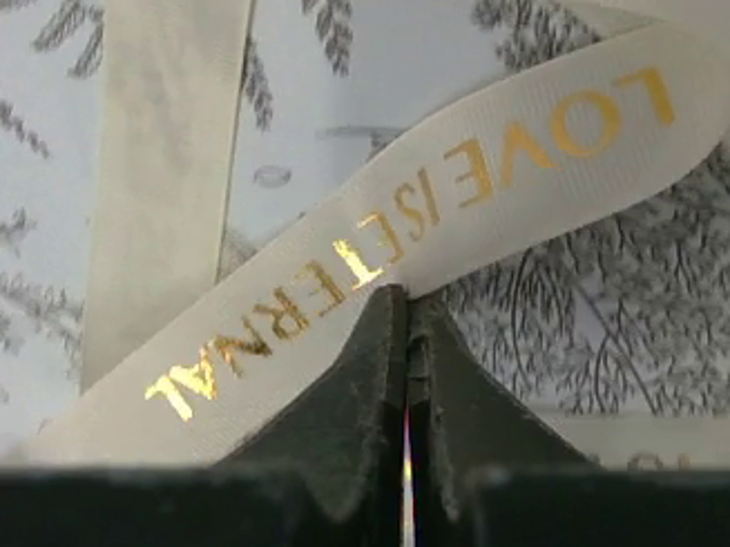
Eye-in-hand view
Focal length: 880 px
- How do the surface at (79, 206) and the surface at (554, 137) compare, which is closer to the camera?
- The surface at (554, 137)
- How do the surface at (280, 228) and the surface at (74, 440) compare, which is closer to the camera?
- The surface at (280, 228)
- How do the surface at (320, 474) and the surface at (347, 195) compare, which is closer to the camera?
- The surface at (320, 474)
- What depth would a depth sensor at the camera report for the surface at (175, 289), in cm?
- ~17.4 centimetres
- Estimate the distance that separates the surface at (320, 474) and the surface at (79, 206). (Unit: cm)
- ~11.1 centimetres
